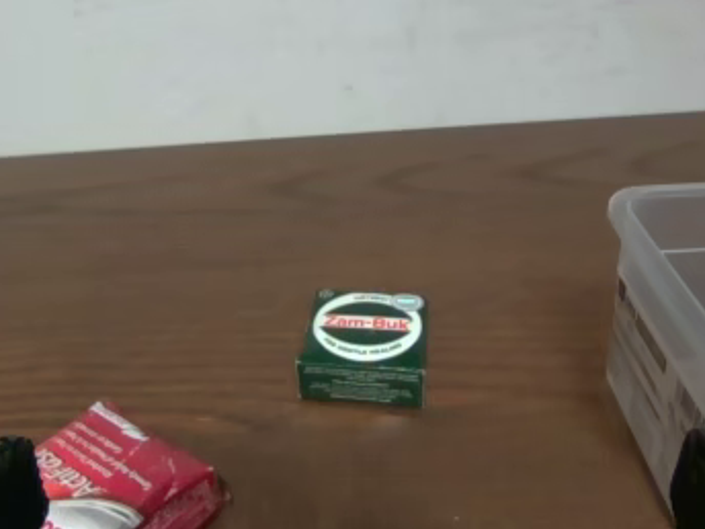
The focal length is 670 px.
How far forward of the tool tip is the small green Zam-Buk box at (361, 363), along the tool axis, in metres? 0.189
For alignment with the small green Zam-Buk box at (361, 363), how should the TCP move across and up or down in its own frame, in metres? 0.010 to the right, 0.126 down
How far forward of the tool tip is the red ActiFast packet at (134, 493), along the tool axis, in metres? 0.109
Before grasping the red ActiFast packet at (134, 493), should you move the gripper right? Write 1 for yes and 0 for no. 0
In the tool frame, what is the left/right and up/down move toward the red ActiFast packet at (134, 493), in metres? 0.077 to the left, 0.125 down
